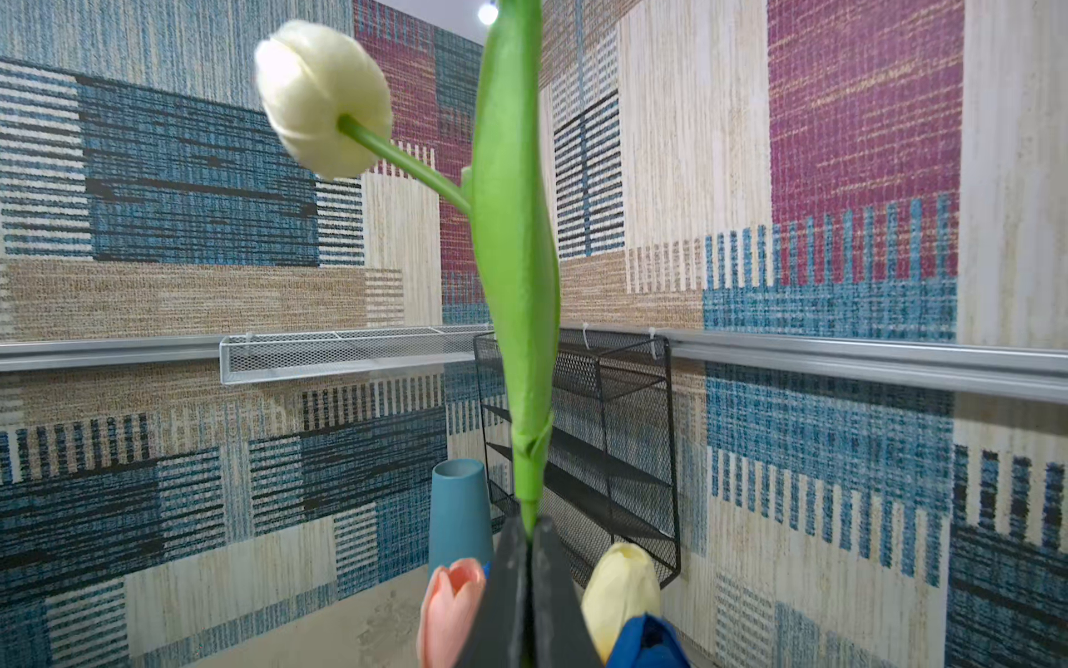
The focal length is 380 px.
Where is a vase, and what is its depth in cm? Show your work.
Location: (461, 536)
Endpoints: (430, 516), (489, 516)
Apparent size = 489 - 430 = 59 px
Actual size ≈ 7.9 cm
Distance from the camera = focal length · actual size / apparent size = 380 · 7.9 / 59 = 50.9 cm
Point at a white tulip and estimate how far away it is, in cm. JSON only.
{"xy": [621, 597], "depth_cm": 15.2}
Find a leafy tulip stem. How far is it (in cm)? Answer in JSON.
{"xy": [372, 137], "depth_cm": 10.2}
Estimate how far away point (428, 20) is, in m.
0.704
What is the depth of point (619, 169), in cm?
55.8
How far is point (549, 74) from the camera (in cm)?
67.5
